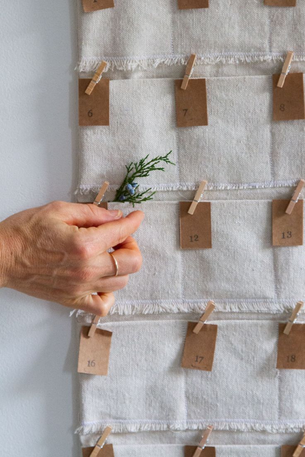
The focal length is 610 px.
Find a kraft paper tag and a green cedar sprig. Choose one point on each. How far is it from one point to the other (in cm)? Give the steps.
Kraft paper tag: pixel (94, 352), depth: about 49.8 cm
Green cedar sprig: pixel (139, 172), depth: about 49.0 cm
Gap across the image: about 15.2 cm
Depth gap = 49.8 - 49.0 = 0.8 cm
Straight-line distance = sqrt(gap across the image^2 + depth gap^2) = sqrt(15.2^2 + 0.8^2) = 15.2 cm
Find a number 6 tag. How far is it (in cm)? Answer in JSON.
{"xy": [93, 103], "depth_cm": 49.5}
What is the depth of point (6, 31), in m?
0.50
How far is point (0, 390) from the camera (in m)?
0.51
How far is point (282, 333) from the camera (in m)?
0.50
